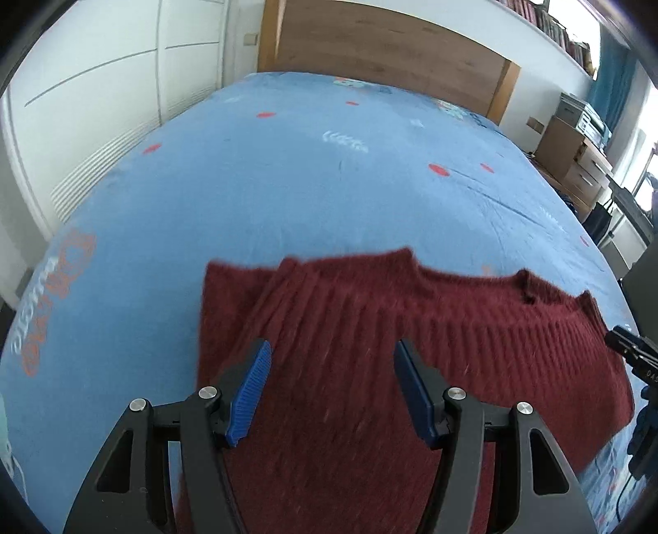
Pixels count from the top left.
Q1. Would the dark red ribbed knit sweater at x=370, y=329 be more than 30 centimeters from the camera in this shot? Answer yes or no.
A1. No.

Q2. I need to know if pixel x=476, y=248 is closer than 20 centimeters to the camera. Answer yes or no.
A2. No.

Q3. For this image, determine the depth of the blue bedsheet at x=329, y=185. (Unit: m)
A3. 0.328 meters.

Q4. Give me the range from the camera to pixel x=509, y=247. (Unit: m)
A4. 0.320 meters.

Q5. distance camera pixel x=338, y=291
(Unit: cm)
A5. 19.0 centimeters.

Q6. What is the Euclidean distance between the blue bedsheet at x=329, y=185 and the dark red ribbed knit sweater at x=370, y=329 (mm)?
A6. 224 millimeters.

